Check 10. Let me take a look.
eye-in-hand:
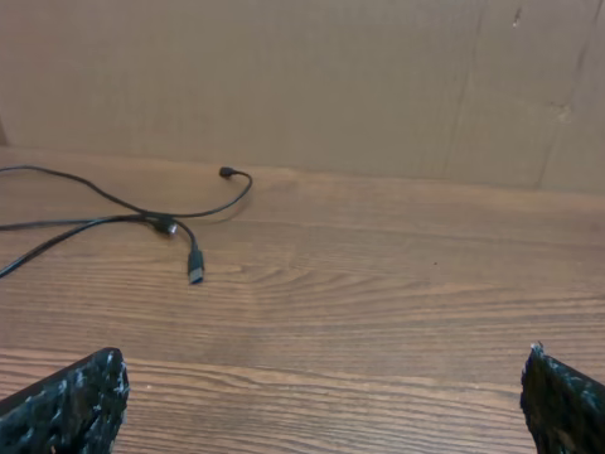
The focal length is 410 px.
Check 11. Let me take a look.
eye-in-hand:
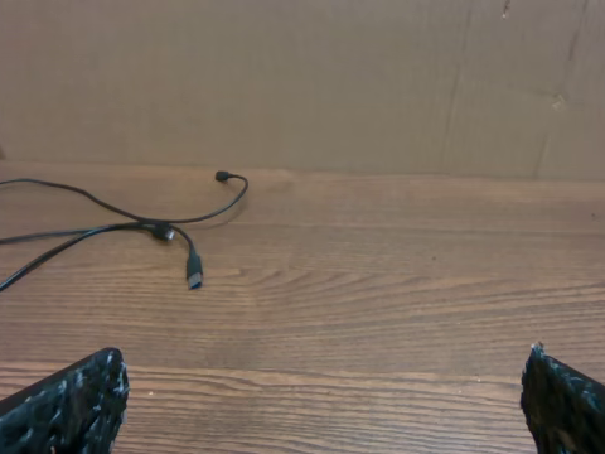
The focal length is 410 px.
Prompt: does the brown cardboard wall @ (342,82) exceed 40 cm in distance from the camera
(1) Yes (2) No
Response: 1

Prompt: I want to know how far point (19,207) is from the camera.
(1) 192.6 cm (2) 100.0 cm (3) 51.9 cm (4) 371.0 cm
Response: 3

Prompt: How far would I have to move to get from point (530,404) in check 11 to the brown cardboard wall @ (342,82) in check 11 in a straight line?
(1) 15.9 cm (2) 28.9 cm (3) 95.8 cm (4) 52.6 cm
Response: 4

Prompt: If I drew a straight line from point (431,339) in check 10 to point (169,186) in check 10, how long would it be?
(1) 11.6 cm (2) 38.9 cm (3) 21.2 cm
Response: 2

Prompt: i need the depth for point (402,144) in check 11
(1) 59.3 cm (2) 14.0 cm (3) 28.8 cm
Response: 1

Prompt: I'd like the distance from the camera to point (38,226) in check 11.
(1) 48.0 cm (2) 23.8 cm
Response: 1

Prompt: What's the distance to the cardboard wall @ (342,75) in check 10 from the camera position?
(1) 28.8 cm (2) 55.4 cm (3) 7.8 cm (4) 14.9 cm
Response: 2

